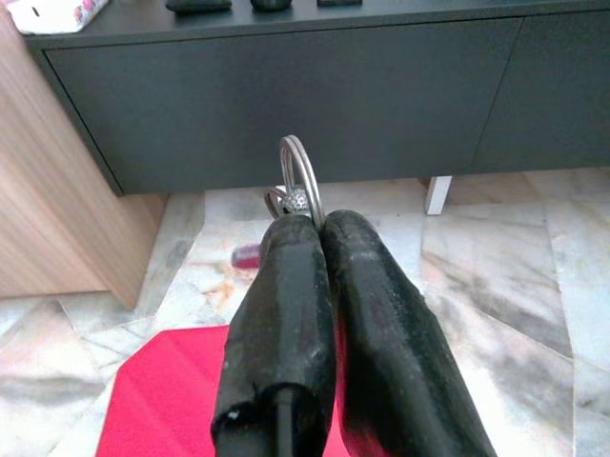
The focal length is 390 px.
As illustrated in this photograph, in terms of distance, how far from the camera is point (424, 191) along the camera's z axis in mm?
1128

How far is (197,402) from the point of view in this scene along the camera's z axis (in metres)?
0.342

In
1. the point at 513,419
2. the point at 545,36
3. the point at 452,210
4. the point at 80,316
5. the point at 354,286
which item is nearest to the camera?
the point at 354,286

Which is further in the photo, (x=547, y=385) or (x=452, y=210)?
(x=452, y=210)

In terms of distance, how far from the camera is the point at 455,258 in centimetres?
96.7

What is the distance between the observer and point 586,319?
838mm

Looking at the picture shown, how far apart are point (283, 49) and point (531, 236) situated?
2.597ft

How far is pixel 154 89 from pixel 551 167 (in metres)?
0.828

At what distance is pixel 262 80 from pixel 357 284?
2.197 ft

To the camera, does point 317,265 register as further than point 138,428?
No

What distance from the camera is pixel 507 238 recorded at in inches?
39.08

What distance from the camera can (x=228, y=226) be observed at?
1096 millimetres

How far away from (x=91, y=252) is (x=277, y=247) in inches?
32.29

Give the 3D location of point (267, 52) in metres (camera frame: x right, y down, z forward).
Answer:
(-0.059, -0.290, 0.640)

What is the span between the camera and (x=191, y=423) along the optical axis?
0.330m

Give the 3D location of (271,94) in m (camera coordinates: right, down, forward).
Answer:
(-0.057, -0.238, 0.694)

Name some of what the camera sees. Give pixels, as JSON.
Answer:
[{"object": "silver ring", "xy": [299, 184]}]

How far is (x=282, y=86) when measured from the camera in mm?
683
